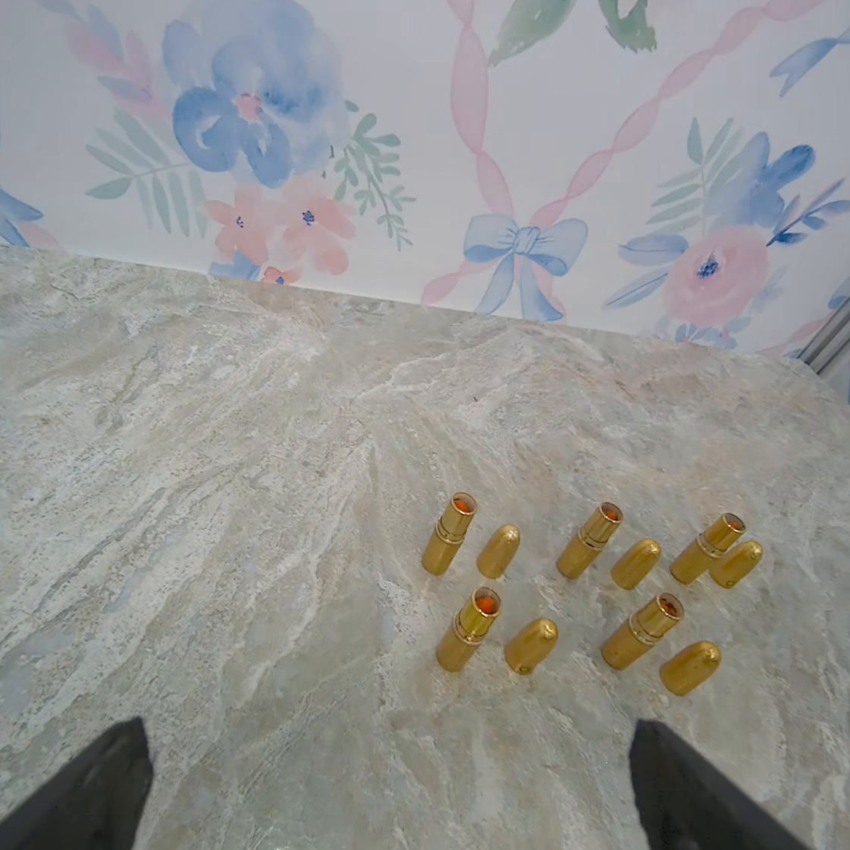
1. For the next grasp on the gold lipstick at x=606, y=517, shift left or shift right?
right
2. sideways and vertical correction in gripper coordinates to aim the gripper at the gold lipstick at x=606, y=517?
right 13.7 cm, down 9.5 cm
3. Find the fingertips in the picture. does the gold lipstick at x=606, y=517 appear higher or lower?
higher
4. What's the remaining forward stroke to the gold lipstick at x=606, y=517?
approximately 20.9 cm
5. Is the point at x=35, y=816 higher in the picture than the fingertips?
no
